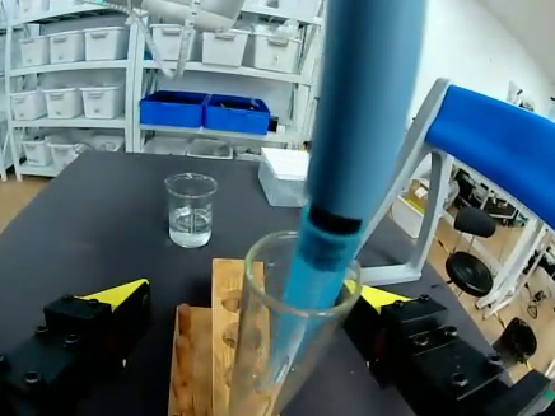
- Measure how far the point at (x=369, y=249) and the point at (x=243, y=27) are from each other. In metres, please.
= 1.885
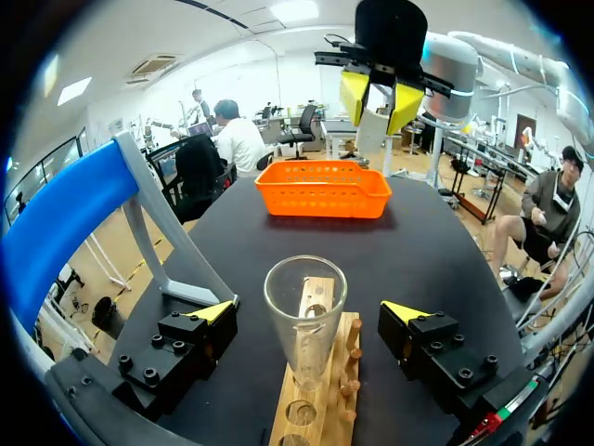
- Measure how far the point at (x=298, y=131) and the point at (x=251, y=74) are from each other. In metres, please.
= 2.785
